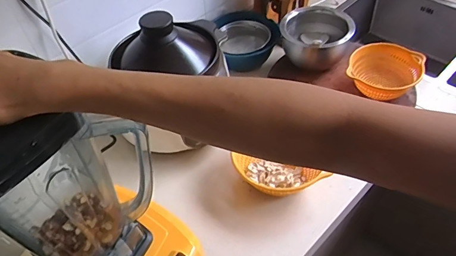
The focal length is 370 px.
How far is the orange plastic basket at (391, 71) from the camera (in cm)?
87.7
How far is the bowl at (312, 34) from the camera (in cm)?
94.5
